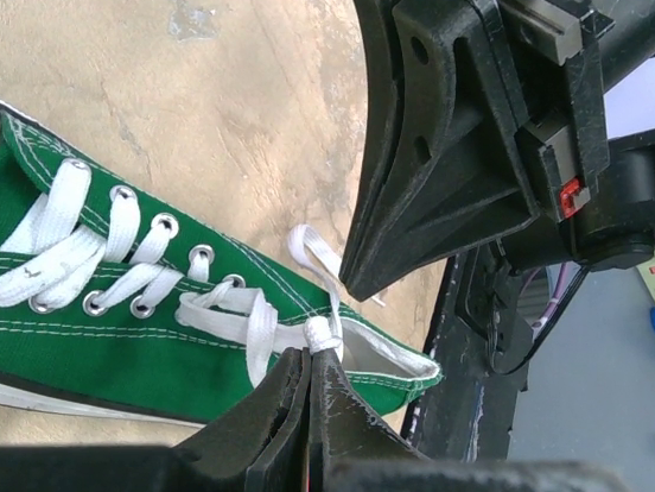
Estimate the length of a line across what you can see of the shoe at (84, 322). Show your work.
Actual size ≈ 8.2 cm
Edge pixels: (44, 410), (143, 193)
Size in pixels = √((143 − 44)² + (410 − 193)²) = 239 px
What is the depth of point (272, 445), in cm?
7.8
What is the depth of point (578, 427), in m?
0.506
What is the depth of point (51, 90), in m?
0.214
